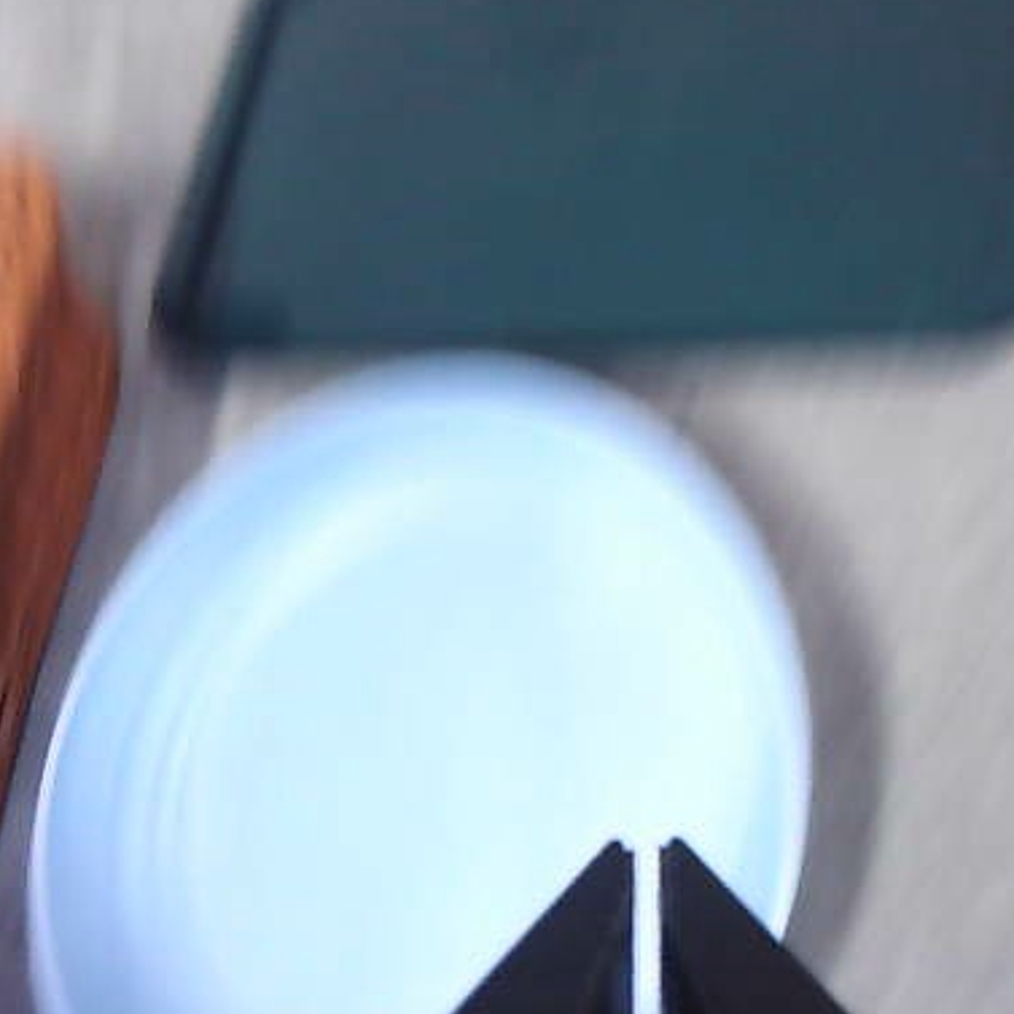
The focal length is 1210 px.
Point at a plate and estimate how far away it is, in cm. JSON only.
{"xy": [453, 638], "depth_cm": 29.7}
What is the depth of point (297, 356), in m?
0.346
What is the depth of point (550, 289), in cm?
31.0
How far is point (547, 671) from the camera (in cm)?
28.3
